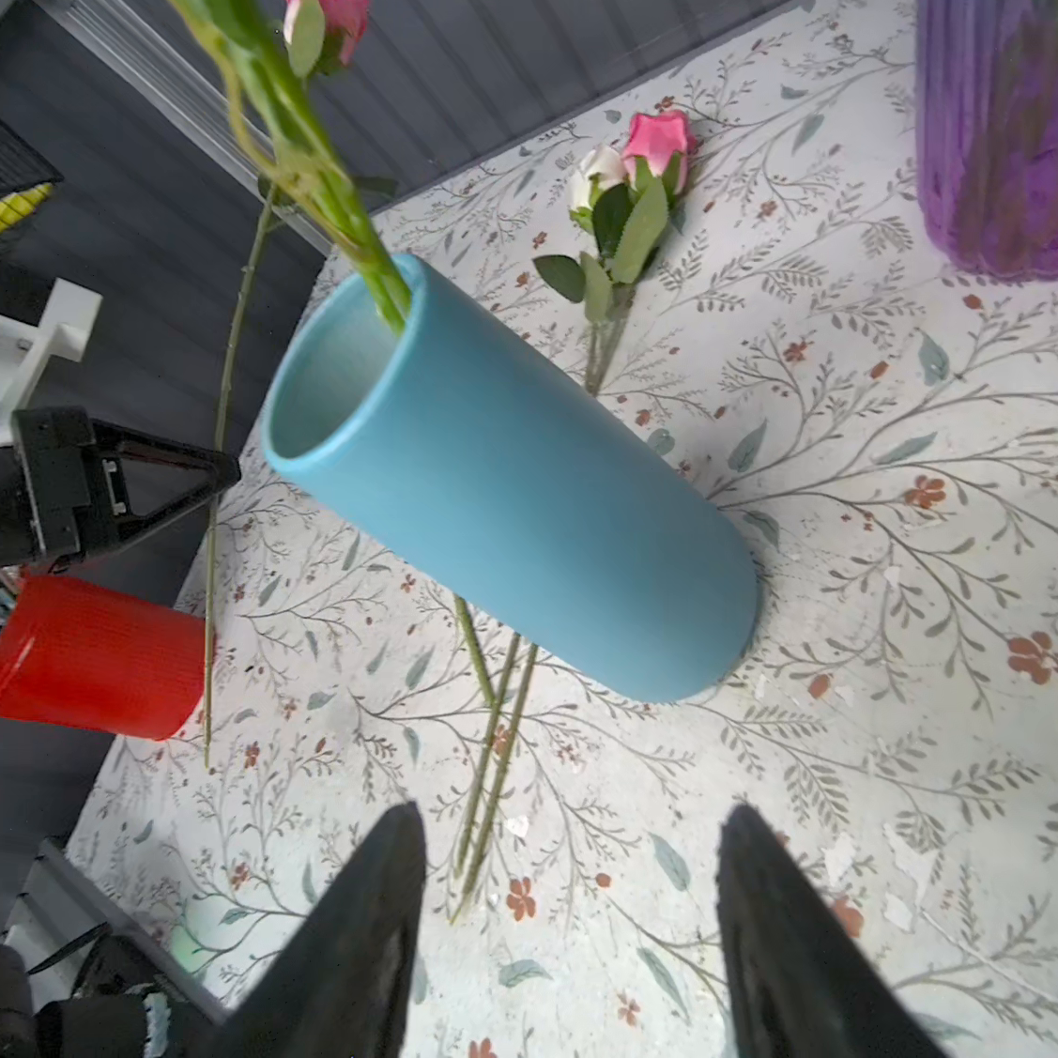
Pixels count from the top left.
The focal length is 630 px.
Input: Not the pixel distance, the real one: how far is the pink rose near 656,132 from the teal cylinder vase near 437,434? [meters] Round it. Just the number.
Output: 0.37
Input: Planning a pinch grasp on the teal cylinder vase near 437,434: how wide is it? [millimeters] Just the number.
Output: 75
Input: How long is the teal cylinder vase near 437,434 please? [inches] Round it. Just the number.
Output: 9
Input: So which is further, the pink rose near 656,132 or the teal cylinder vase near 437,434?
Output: pink rose
